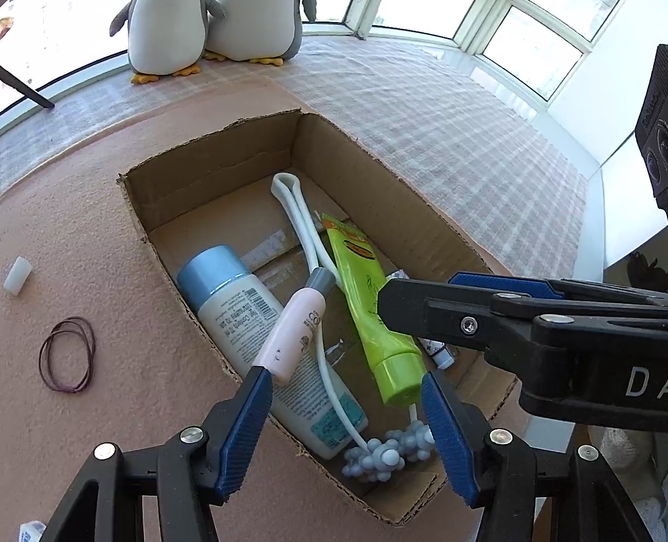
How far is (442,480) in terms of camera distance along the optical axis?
0.122 m

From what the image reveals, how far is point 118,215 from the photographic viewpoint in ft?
0.729

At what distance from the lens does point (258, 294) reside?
0.183 m

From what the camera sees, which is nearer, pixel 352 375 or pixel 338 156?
pixel 352 375

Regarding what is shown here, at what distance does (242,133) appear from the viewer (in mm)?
224

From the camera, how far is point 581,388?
4.5 cm

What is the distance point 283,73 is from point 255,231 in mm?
338

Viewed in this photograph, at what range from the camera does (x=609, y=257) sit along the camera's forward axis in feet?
1.466

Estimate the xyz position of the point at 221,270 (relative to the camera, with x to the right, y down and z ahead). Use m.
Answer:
(-0.068, -0.001, 0.184)

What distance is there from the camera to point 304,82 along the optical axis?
16.63 inches

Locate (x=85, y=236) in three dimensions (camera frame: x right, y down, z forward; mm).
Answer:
(-208, -32, 203)

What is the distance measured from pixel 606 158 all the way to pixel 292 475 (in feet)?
4.899

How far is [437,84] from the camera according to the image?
595mm

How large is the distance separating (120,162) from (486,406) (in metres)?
0.371

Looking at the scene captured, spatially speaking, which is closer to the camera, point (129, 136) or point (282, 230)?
point (282, 230)

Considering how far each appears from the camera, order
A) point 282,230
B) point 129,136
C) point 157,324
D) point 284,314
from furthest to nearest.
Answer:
1. point 129,136
2. point 282,230
3. point 157,324
4. point 284,314

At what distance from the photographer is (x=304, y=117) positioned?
25.1 centimetres

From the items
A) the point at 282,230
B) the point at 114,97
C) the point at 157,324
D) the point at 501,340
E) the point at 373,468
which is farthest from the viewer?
the point at 114,97

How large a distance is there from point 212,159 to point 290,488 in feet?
0.774

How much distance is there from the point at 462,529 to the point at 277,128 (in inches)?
13.80

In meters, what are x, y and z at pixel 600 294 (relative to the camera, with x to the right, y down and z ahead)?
(0.115, 0.008, 0.101)

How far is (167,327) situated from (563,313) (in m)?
0.213

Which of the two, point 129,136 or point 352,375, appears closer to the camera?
point 352,375
